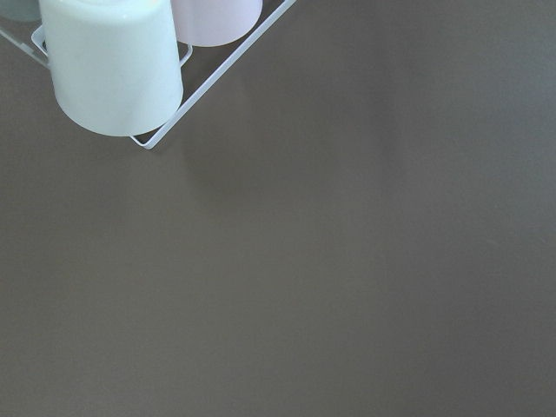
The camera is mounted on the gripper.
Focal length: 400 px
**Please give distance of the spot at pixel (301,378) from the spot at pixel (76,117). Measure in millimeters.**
roughly 258 mm

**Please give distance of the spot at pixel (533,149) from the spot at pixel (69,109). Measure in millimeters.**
roughly 359 mm

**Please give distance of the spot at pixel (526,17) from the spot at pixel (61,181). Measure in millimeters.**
roughly 424 mm

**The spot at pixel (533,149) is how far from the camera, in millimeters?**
It's 347 mm away.

